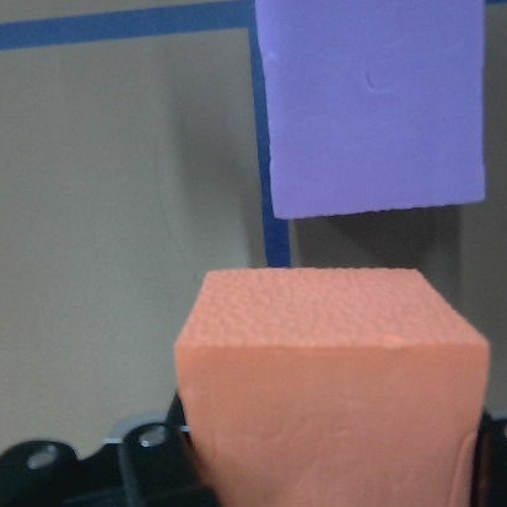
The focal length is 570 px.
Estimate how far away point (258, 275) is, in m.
0.143
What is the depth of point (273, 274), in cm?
14.4
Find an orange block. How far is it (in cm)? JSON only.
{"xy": [332, 383], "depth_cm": 10.8}
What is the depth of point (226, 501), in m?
0.083
